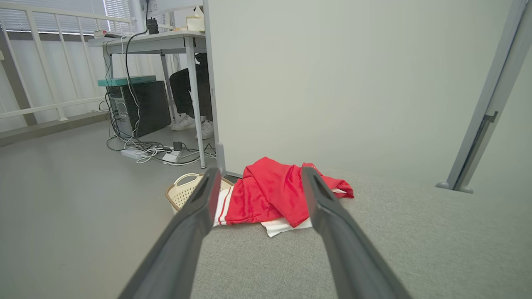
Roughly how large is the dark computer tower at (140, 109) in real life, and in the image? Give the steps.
Real size ~ 41.6 cm
Opposite edges: (135, 84), (145, 134)
Size in pixels = sqrt((145 - 135)**2 + (134 - 84)**2) = 51 px
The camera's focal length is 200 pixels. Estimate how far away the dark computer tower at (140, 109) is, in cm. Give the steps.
Distance from the camera = focal length * real size / size in pixels = 200 * 41.6 / 51 = 163.1 cm
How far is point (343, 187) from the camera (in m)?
0.390
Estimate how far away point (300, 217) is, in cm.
31.8
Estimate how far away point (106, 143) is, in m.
1.744
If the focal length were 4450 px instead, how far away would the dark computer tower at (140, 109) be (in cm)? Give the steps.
Distance from the camera = focal length * real size / size in pixels = 4450 * 41.6 / 51 = 3629.8 cm
